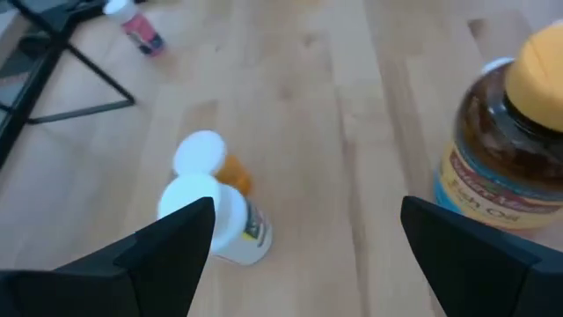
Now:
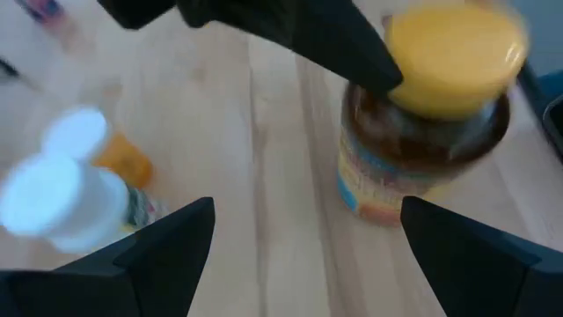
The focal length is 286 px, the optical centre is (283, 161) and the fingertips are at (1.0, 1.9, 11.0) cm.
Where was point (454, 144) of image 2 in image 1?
out of view
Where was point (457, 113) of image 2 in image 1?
out of view
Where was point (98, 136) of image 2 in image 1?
[218, 154]
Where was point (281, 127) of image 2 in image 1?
[371, 143]
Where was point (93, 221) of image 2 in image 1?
[223, 230]
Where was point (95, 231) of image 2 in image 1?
[224, 239]
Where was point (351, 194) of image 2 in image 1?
[457, 207]
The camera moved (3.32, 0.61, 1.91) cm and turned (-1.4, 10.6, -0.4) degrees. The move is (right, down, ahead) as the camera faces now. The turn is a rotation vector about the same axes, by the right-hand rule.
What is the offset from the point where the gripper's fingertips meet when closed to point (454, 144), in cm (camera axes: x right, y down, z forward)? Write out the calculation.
In image 1: out of view, so can't triangulate
Depth by eye: about 11.5 cm
Right of the camera = (x - centre x) * depth / focal length = (454 - 283) * 11.5 / 286 = 6.9 cm
Down from the camera = (y - centre y) * depth / focal length = (144 - 161) * 11.5 / 286 = -0.7 cm
Offset = (right, down, depth) - fingertips = (6.9, -0.7, 11.5) - (1.0, 1.9, 11.0) = (5.9, -2.6, 0.5) cm
Between the fingers? no
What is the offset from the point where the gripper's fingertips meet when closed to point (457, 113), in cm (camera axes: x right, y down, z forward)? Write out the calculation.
In image 1: out of view, so can't triangulate
Depth by eye: about 10.6 cm
Right of the camera = (x - centre x) * depth / focal length = (457 - 283) * 10.6 / 286 = 6.4 cm
Down from the camera = (y - centre y) * depth / focal length = (113 - 161) * 10.6 / 286 = -1.8 cm
Offset = (right, down, depth) - fingertips = (6.4, -1.8, 10.6) - (1.0, 1.9, 11.0) = (5.4, -3.7, -0.4) cm
Between the fingers? no
